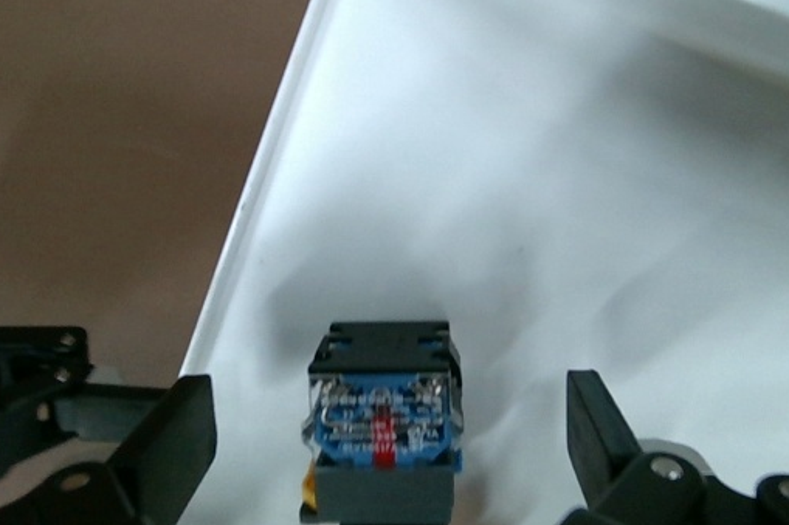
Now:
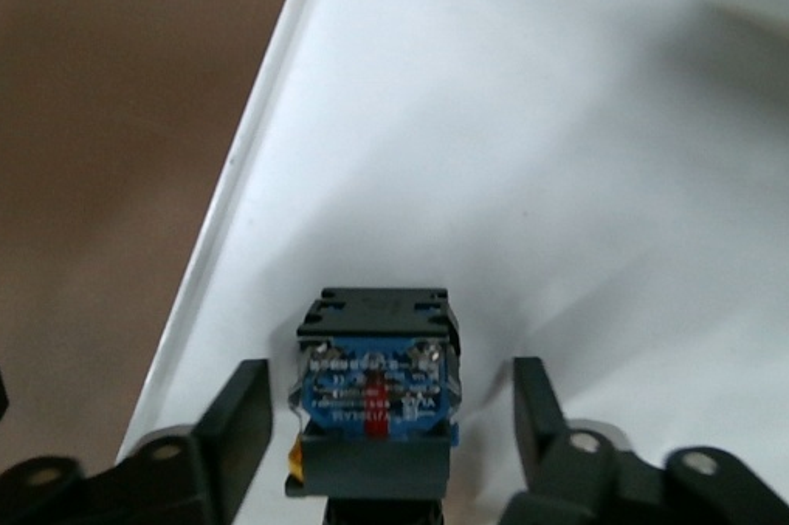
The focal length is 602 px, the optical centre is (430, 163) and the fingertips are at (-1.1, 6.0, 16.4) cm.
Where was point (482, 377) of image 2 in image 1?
[485, 401]
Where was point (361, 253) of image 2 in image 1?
[366, 289]
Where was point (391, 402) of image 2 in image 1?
[397, 434]
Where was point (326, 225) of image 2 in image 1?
[332, 263]
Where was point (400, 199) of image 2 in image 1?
[402, 237]
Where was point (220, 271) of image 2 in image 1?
[234, 309]
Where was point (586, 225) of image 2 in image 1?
[579, 258]
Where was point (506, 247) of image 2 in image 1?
[503, 279]
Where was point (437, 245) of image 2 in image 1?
[438, 280]
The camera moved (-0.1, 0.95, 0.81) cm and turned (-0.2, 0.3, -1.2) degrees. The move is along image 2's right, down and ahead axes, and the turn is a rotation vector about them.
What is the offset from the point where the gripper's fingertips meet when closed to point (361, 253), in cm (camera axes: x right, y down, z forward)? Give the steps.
Same point in image 1: (366, 289)
Lens distortion: small
With the camera's turn undone = (366, 289) rotated by (0.2, -0.3, 1.2) degrees = (360, 285)
Disparity in y = 285 - 253 = 32 px
Pixels from centre = 285 - 163 = 122 px
Depth = (focal length * move down - pixels from centre * move ahead) / disparity = (602 * 0.95 - 122 * 0.81) / 32 = (571.9 - 98.82) / 32 = 473.08 / 32 = 14.8 cm
Right of the camera = (x - centre x) * depth / focal length = (361 - 430) * 14.8 / 602 = -1.7 cm
Down from the camera = (y - centre y) * depth / focal length = (253 - 163) * 14.8 / 602 = 2.2 cm
From the fingertips = (right, down, depth) - fingertips = (-1.7, 2.2, 14.8) - (-1.1, 6.0, 16.4) = (-0.6, -3.8, -1.6) cm
If I closed now, would that point be between the fingertips? no
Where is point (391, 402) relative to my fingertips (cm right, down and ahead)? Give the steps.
Same point in image 1: (397, 434)
Lens distortion: small
With the camera's turn undone = (397, 434) rotated by (0.2, -0.3, 1.2) degrees = (388, 431)
Disparity in y = 431 - 402 = 29 px
Pixels from centre = 431 - 163 = 268 px
Depth = (focal length * move down - pixels from centre * move ahead) / disparity = (602 * 0.95 - 268 * 0.81) / 29 = (571.9 - 217.08) / 29 = 354.82 / 29 = 12.2 cm
Right of the camera = (x - centre x) * depth / focal length = (391 - 430) * 12.2 / 602 = -0.8 cm
Down from the camera = (y - centre y) * depth / focal length = (402 - 163) * 12.2 / 602 = 4.8 cm
From the fingertips = (right, down, depth) - fingertips = (-0.8, 4.8, 12.2) - (-1.1, 6.0, 16.4) = (0.3, -1.2, -4.2) cm
If I closed now, would that point be between the fingertips? maybe
